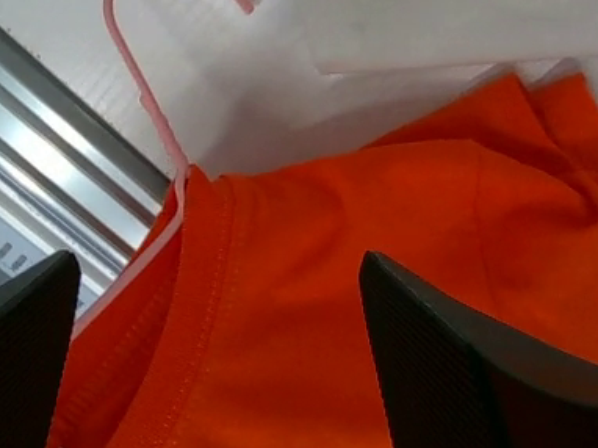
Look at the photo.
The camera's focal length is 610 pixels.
- What's the z-distance of the cloth at (221,408) from the camera?
A: 13.8 centimeters B: 4.4 centimeters C: 24.5 centimeters D: 7.8 centimeters
- C
